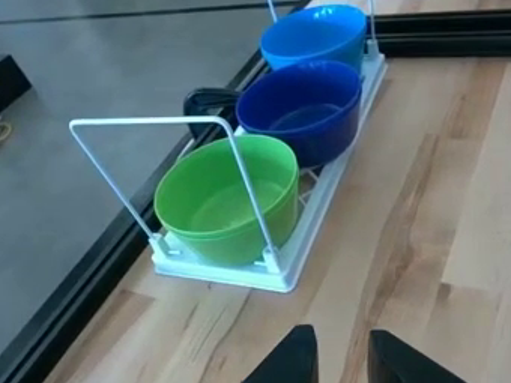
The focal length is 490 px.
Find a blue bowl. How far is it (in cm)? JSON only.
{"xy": [319, 33], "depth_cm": 51.7}
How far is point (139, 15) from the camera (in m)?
3.418
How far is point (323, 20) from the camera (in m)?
0.515
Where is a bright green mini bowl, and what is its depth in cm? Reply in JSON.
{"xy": [202, 202], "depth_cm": 45.4}
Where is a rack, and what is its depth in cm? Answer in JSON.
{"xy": [272, 274], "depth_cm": 38.4}
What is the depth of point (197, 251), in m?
0.382
